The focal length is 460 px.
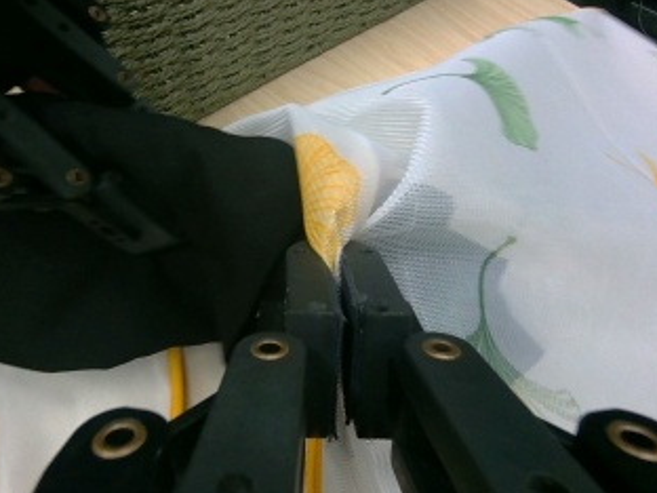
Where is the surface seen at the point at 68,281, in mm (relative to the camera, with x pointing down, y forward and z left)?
(14, 180, 107)

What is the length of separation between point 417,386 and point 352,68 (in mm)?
324

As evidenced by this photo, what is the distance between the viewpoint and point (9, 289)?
0.589 feet

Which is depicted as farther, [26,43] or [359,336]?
[26,43]

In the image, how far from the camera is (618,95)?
27.4cm

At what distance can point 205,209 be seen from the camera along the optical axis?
6.06 inches

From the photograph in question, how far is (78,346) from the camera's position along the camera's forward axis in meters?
0.191

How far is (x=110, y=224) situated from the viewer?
14.4cm

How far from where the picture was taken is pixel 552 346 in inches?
8.24

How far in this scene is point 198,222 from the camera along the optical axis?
157mm

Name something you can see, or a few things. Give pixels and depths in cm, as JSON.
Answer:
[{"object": "white cloth", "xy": [580, 207], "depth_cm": 22.7}, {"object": "black cloth", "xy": [104, 270], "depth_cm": 18.1}]

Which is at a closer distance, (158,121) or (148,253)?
(158,121)

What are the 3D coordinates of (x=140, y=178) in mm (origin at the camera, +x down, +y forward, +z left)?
(-22, 141, 60)

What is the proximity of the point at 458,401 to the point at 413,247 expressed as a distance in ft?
0.400

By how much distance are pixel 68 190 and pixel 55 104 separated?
33 millimetres

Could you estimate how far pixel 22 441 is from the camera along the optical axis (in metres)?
0.194

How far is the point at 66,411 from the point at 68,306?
2.18 inches

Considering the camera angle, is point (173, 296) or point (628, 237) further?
point (628, 237)
